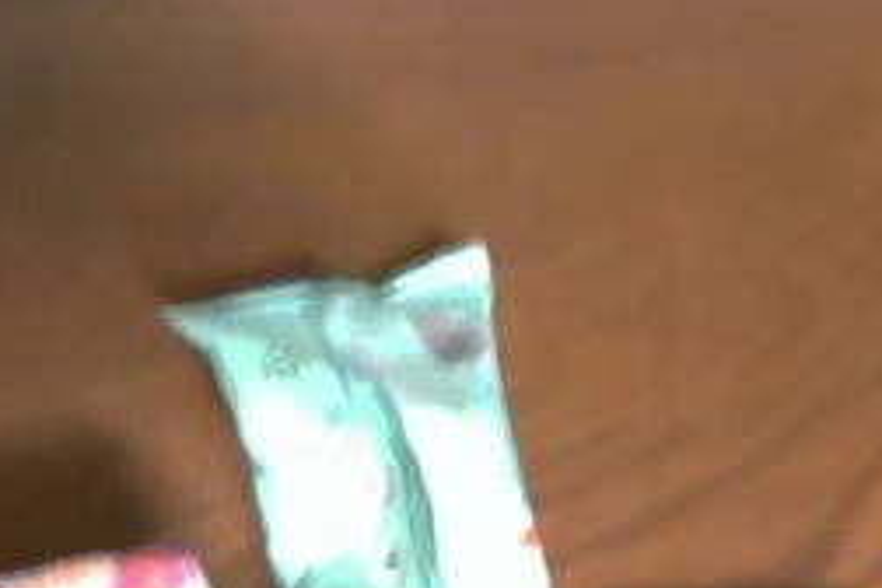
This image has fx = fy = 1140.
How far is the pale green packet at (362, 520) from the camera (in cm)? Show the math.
True span ≈ 5.6 cm
Edges: (271, 549), (518, 471)
Apparent span = √((518 - 271)² + (549 - 471)²) = 259 px
Distance = focal length · true span / apparent span = 1140 · 5.6 / 259 = 24.6 cm
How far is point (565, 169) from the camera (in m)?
0.343
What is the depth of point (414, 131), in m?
0.324
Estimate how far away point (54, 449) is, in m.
0.252
